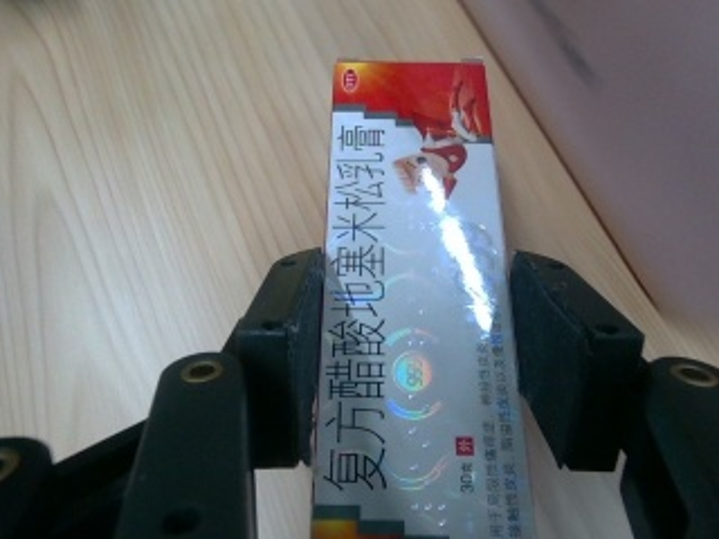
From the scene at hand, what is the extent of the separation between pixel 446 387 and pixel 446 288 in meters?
0.02

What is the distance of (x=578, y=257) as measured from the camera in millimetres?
156

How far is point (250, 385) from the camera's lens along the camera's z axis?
0.247ft

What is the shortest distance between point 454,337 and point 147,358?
0.301ft

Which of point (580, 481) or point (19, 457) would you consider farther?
point (580, 481)

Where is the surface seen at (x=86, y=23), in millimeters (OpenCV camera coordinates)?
(-99, -89, 178)

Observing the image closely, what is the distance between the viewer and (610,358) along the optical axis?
70mm

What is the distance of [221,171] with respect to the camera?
0.16 meters

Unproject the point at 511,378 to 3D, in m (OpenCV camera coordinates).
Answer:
(0.028, 0.020, 0.091)

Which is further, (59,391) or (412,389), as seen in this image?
(59,391)

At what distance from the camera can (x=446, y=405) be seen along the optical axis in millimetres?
89

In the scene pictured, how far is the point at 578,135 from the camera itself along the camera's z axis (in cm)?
16.9

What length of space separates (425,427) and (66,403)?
4.10 inches

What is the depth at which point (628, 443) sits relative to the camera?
71 millimetres

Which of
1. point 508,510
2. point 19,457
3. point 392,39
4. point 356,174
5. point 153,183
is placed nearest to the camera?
point 19,457

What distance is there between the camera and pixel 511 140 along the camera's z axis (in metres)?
0.17

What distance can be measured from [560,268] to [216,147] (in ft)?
0.39

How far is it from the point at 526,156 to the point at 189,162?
114 mm

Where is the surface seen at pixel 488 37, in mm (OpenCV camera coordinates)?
(48, -86, 179)

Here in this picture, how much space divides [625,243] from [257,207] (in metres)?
0.12

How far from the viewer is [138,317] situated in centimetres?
14.3

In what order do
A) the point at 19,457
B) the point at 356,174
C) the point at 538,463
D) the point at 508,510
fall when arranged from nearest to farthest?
1. the point at 19,457
2. the point at 508,510
3. the point at 356,174
4. the point at 538,463

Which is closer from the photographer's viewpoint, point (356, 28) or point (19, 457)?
point (19, 457)
